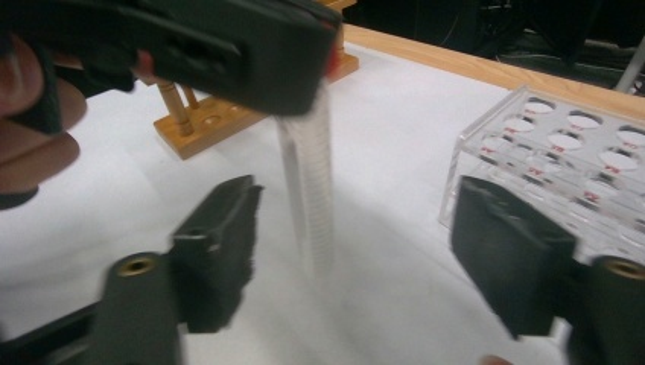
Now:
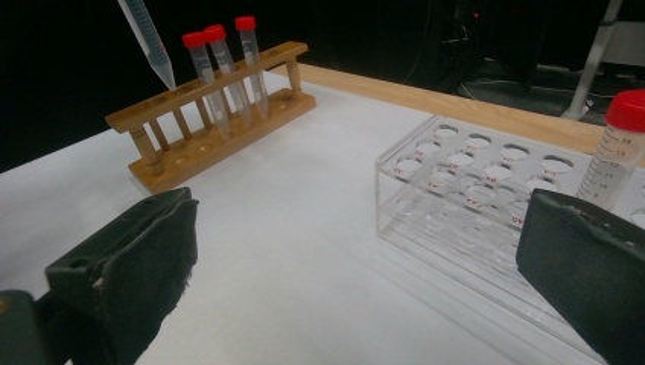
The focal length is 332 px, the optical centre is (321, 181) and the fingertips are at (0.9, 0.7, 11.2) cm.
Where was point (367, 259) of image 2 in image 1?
[428, 248]
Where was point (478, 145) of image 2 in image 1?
[584, 124]
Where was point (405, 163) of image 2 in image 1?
[493, 141]
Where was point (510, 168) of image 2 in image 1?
[631, 155]
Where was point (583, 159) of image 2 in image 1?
out of view
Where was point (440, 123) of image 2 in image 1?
[529, 96]
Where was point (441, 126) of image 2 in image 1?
[531, 100]
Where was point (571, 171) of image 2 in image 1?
out of view
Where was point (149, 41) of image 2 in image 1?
out of view
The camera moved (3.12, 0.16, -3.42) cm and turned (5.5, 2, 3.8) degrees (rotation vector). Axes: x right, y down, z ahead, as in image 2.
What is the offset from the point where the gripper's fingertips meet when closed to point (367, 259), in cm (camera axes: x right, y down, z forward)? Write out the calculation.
In image 1: (428, 248)
Lens distortion: small
Without the rotation = (428, 248) rotated by (-5.5, -2, -3.8) degrees = (423, 274)
Disparity in x = 423 - 367 = 56 px
Pixels from centre = 423 - 321 = 102 px
Depth = (focal length × move right - pixels from centre × move ahead) / disparity = (332 × 3.12 - 102 × (-3.42)) / 56 = (1035.84 - (-348.84)) / 56 = 1384.68 / 56 = 24.7 cm
Right of the camera = (x - centre x) × depth / focal length = (367 - 321) × 24.7 / 332 = 3.4 cm
Down from the camera = (y - centre y) × depth / focal length = (259 - 181) × 24.7 / 332 = 5.8 cm
From the fingertips = (right, down, depth) - fingertips = (3.4, 5.8, 24.7) - (0.9, 0.7, 11.2) = (2.5, 5.1, 13.5) cm
Between the fingers? no
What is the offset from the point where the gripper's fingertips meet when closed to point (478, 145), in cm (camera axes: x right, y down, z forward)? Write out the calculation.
In image 1: (584, 124)
Lens distortion: small
Without the rotation = (584, 124) rotated by (-5.5, -2, -3.8) degrees = (559, 141)
Disparity in x = 559 - 478 = 81 px
Pixels from centre = 559 - 321 = 238 px
Depth = (focal length × move right - pixels from centre × move ahead) / disparity = (332 × 3.12 - 238 × (-3.42)) / 81 = (1035.84 - (-813.96)) / 81 = 1849.8 / 81 = 22.8 cm
Right of the camera = (x - centre x) × depth / focal length = (478 - 321) × 22.8 / 332 = 10.8 cm
Down from the camera = (y - centre y) × depth / focal length = (145 - 181) × 22.8 / 332 = -2.5 cm
From the fingertips = (right, down, depth) - fingertips = (10.8, -2.5, 22.8) - (0.9, 0.7, 11.2) = (9.9, -3.2, 11.6) cm
Between the fingers? no
